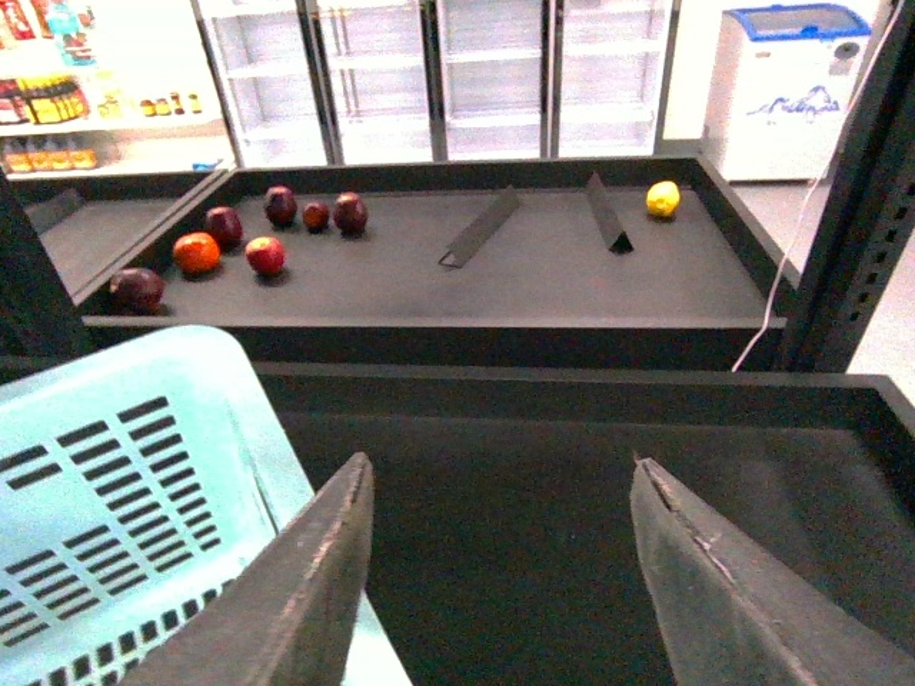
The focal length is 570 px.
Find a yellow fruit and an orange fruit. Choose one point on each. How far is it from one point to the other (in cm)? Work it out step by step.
Yellow fruit: pixel (661, 197), depth ~ 118.9 cm
Orange fruit: pixel (198, 253), depth ~ 111.2 cm
Difference in the image plane ~ 94.5 cm
Depth difference = 118.9 - 111.2 = 7.7 cm
Straight-line distance = sqrt(difference in the image plane**2 + depth difference**2) = sqrt(94.5**2 + 7.7**2) = 94.8 cm
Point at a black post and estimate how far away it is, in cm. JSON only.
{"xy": [858, 215], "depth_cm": 60.7}
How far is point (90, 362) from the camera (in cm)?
29.2
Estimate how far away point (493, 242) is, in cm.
116.2
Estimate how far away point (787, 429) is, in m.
0.697
